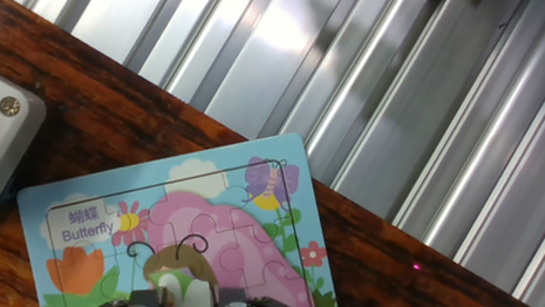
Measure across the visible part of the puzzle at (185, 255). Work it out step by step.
Actual size ~ 14.7 cm
Endpoints: (37, 286), (319, 228)
Apparent size = sqrt((319 - 37)**2 + (286 - 228)**2) = 288 px
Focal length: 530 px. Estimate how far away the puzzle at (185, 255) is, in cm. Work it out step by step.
Distance from the camera = focal length * actual size / apparent size = 530 * 14.7 / 288 = 27.1 cm
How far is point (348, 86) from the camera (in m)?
0.281
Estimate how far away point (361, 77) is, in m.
0.281
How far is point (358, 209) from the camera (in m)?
0.280
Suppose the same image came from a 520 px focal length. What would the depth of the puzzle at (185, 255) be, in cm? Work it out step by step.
Distance from the camera = focal length * actual size / apparent size = 520 * 14.7 / 288 = 26.5 cm
